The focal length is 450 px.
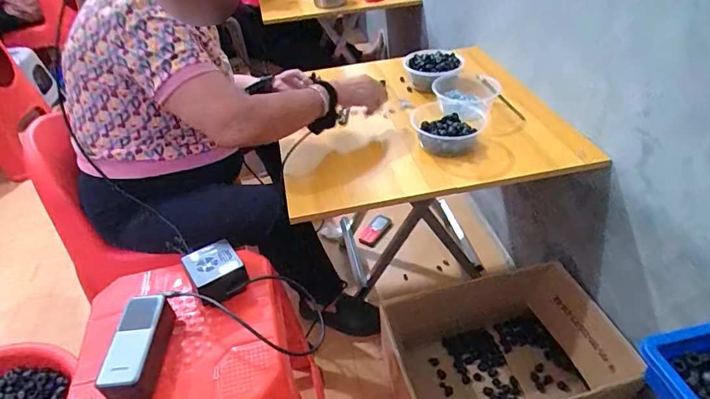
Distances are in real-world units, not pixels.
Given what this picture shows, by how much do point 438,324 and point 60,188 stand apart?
3.121 feet

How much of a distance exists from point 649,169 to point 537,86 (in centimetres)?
36.9

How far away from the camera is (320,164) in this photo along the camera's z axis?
976 millimetres

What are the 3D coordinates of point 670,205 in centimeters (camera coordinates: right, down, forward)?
(50.2, 1.0, 71.3)

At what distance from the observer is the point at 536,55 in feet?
3.352

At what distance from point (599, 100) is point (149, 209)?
921 mm

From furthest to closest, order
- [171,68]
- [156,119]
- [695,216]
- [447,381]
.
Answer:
1. [447,381]
2. [156,119]
3. [171,68]
4. [695,216]

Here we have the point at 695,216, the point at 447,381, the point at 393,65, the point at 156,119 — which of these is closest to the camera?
the point at 695,216

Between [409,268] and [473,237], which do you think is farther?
[473,237]

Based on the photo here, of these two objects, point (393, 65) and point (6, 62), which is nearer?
point (393, 65)

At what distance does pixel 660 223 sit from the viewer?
0.740 metres

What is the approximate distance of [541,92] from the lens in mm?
1019

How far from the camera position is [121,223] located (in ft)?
3.267

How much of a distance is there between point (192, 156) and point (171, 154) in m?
0.046

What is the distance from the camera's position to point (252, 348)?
0.618 meters

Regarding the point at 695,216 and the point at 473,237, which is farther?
the point at 473,237

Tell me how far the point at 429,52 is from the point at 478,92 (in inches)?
6.36

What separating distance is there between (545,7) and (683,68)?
0.384m

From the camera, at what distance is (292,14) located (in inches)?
71.14

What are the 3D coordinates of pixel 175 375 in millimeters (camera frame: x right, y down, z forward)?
(-239, 235, 598)

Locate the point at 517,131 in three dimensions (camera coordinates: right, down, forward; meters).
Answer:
(0.337, -0.140, 0.926)

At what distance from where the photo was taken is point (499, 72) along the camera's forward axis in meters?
1.106

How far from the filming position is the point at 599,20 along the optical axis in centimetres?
80.1
